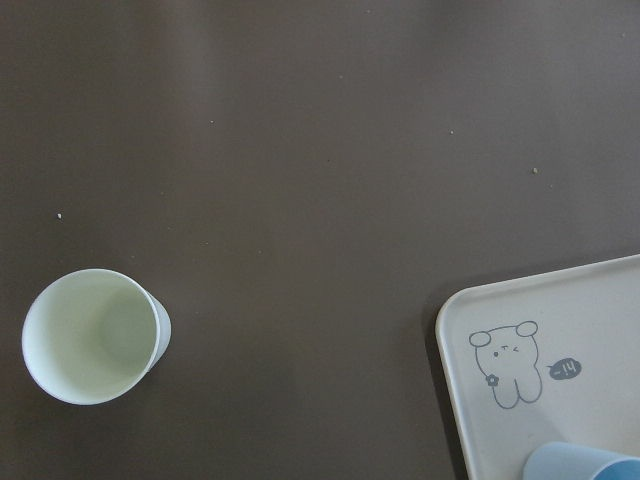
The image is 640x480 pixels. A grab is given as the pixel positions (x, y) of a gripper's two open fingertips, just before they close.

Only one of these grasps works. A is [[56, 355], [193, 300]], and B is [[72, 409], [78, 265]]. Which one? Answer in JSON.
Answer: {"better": "B", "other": "finger_hits_object"}

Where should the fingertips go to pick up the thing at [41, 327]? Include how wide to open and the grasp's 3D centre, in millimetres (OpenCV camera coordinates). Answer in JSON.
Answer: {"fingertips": [[102, 264], [104, 408]], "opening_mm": 90, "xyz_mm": [-137, 58, 295]}

